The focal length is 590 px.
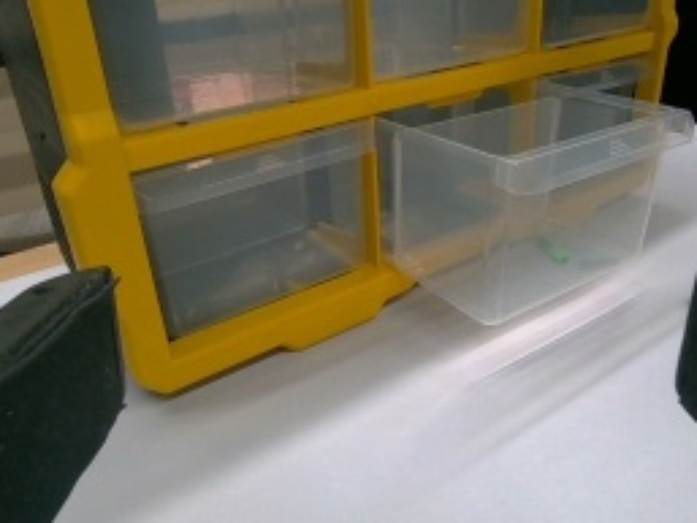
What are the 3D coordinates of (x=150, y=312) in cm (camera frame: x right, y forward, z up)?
(-8.2, 24.1, -2.1)

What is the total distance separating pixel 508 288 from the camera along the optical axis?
0.867ft

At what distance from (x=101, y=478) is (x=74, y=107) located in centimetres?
14.1

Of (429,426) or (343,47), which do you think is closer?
(429,426)

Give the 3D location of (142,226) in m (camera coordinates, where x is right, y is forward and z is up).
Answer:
(-0.083, 0.233, 0.014)

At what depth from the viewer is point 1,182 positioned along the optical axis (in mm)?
1232

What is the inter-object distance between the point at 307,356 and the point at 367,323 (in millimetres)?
40

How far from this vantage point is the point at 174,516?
212 mm

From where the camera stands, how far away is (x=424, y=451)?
0.234m

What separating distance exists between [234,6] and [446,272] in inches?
5.89

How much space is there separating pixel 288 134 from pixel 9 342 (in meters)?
0.198

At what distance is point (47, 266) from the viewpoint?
0.417 m

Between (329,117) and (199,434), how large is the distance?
5.89 inches

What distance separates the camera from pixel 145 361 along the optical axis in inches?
9.76

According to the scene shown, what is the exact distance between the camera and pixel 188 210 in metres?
0.248

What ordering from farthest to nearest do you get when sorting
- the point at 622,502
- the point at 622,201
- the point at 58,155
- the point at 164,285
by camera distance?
1. the point at 622,201
2. the point at 164,285
3. the point at 58,155
4. the point at 622,502

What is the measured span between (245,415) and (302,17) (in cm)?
17.5

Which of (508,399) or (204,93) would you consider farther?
(508,399)

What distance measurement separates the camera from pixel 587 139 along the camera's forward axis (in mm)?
243

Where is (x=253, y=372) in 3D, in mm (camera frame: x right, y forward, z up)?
(-46, 282, -53)

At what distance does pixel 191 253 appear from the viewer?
0.257 m

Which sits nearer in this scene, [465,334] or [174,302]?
[174,302]

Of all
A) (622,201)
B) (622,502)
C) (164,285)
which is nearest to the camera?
(622,502)
